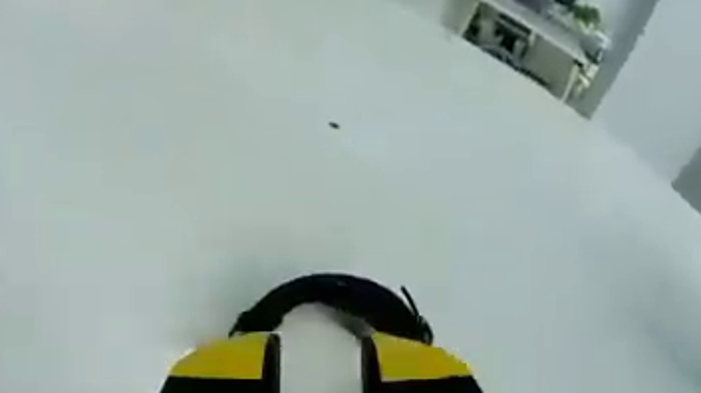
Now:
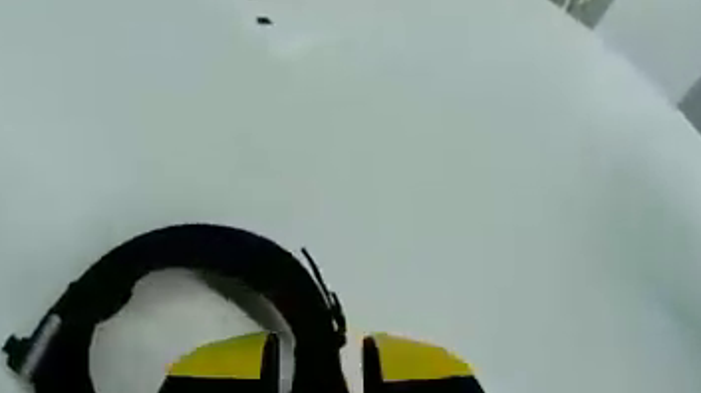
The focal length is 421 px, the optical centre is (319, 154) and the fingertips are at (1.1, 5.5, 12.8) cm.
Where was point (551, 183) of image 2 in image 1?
[561, 256]
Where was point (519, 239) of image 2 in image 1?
[540, 297]
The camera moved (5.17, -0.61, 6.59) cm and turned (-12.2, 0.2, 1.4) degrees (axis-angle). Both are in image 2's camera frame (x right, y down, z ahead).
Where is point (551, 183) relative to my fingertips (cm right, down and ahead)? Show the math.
Match in image 1: (561, 256)
Lens distortion: too large to triangulate
Depth by eye ≈ 28.0 cm
Right of the camera ≈ 17.3 cm
Down from the camera ≈ 2.2 cm
Offset = (right, down, depth) - fingertips = (17.3, 2.2, 28.0) - (1.1, 5.5, 12.8) = (16.2, -3.3, 15.2) cm
Would closing now pinch that exact spot? no
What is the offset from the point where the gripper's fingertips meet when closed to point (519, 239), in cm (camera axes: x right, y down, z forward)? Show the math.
Match in image 1: (540, 297)
Lens distortion: too large to triangulate
Depth by eye ≈ 22.7 cm
Right of the camera ≈ 11.9 cm
Down from the camera ≈ 5.1 cm
Offset = (right, down, depth) - fingertips = (11.9, 5.1, 22.7) - (1.1, 5.5, 12.8) = (10.8, -0.4, 9.9) cm
Would closing now pinch that exact spot? no
